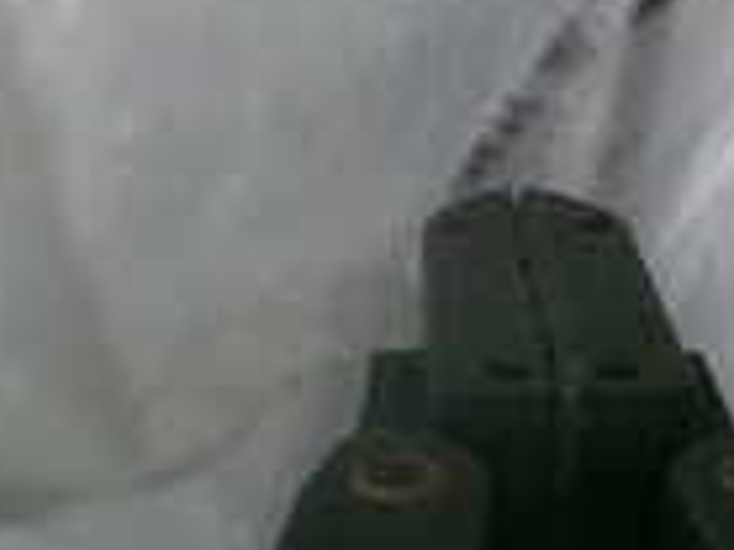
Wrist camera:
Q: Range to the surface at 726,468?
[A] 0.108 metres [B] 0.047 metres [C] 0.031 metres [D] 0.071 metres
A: D
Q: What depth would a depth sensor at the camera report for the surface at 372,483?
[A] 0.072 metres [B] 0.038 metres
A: A
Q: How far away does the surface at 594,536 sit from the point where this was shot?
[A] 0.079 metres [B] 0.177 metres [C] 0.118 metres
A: A
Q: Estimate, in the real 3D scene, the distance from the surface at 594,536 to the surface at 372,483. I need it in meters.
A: 0.017 metres
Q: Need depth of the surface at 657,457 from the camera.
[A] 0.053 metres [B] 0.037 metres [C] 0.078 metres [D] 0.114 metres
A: C
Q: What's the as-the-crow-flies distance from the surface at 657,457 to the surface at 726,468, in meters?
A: 0.007 metres
